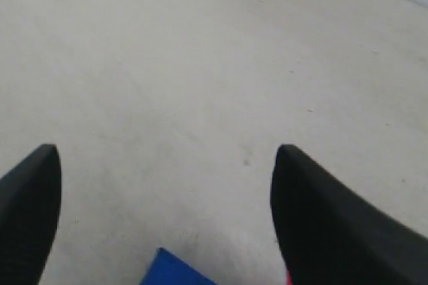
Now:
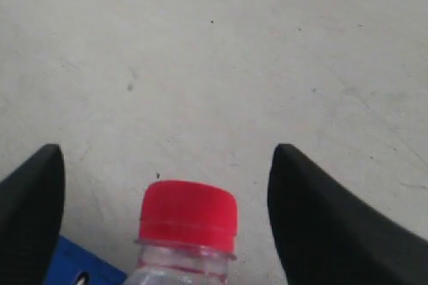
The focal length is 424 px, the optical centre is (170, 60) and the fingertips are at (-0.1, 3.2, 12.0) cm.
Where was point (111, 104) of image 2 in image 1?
[232, 176]
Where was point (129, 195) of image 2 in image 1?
[253, 252]
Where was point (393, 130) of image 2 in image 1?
out of view
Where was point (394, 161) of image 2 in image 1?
out of view
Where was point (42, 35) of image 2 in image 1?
[170, 111]
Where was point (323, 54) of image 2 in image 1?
[409, 149]
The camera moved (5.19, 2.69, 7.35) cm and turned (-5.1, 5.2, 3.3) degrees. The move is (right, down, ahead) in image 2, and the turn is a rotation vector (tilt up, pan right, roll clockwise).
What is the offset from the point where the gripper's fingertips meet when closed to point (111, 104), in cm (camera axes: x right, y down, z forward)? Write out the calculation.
Match in image 1: (232, 176)
Lens distortion: small
With the camera's turn undone = (232, 176) rotated by (5.1, -5.2, -3.3) degrees = (198, 133)
Shift in x = 198 - 111 = 87 px
Pixels from centre = 198 - 170 = 28 px
Depth = (focal length * move right - pixels from centre * move ahead) / shift = (424 * 5.19 - 28 * 7.35) / 87 = (2200.56 - 205.8) / 87 = 1994.76 / 87 = 22.9 cm
Right of the camera = (x - centre x) * depth / focal length = (111 - 170) * 22.9 / 424 = -3.2 cm
Down from the camera = (y - centre y) * depth / focal length = (104 - 60) * 22.9 / 424 = 2.4 cm
From the fingertips = (right, down, depth) - fingertips = (-3.2, 2.4, 22.9) - (-0.1, 3.2, 12.0) = (-3.1, -0.8, 10.9) cm
Between the fingers? no
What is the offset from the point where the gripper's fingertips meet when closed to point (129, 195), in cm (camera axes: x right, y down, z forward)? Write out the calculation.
Match in image 1: (253, 252)
Lens distortion: small
With the camera's turn undone = (253, 252) rotated by (5.1, -5.2, -3.3) degrees = (221, 202)
Shift in x = 221 - 129 = 92 px
Pixels from centre = 221 - 170 = 51 px
Depth = (focal length * move right - pixels from centre * move ahead) / shift = (424 * 5.19 - 51 * 7.35) / 92 = (2200.56 - 374.85) / 92 = 1825.71 / 92 = 19.8 cm
Right of the camera = (x - centre x) * depth / focal length = (129 - 170) * 19.8 / 424 = -1.9 cm
Down from the camera = (y - centre y) * depth / focal length = (195 - 60) * 19.8 / 424 = 6.3 cm
From the fingertips = (right, down, depth) - fingertips = (-1.9, 6.3, 19.8) - (-0.1, 3.2, 12.0) = (-1.8, 3.1, 7.8) cm
Between the fingers? no
